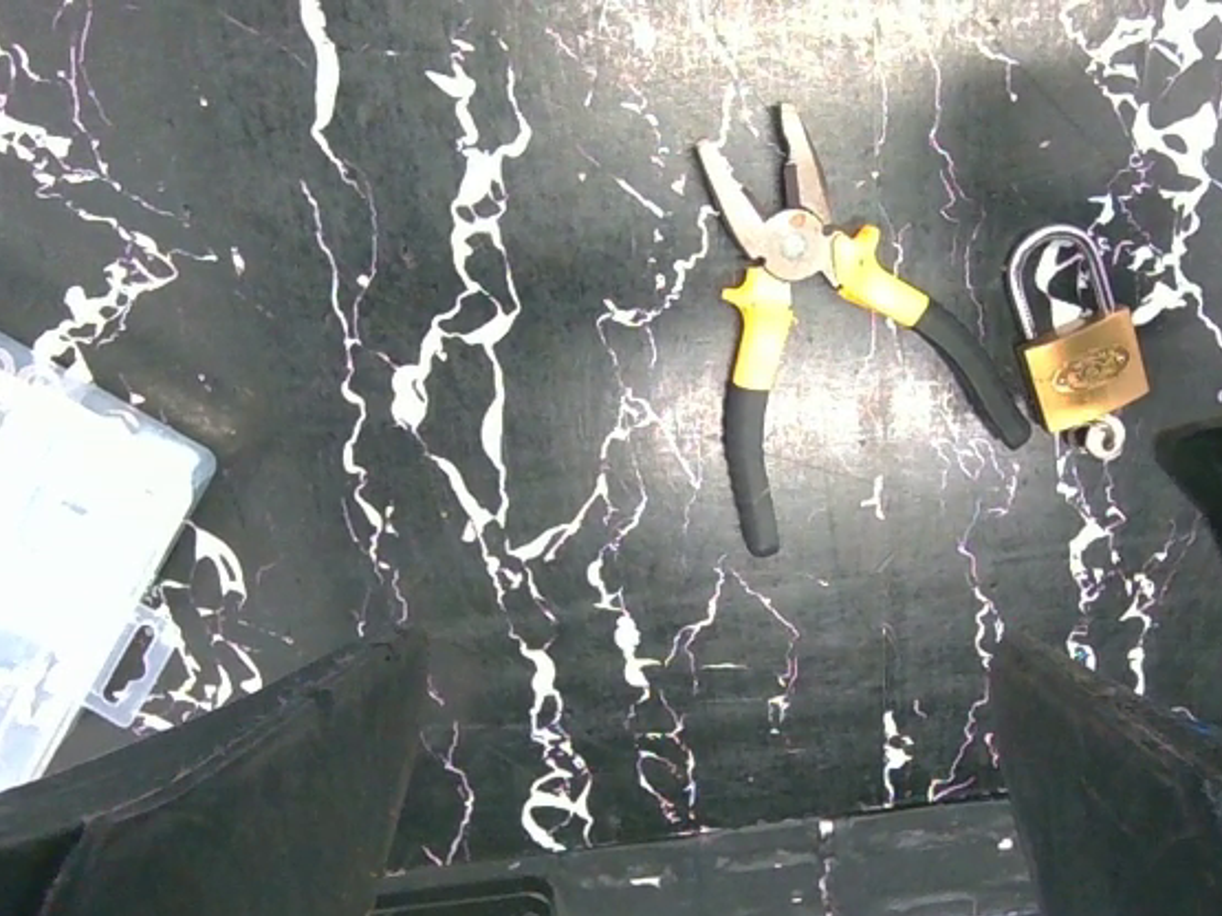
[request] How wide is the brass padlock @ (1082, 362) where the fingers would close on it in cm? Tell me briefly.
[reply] Probably around 3.8 centimeters.
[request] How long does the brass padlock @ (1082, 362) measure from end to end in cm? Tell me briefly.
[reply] 8.2 centimeters or so.
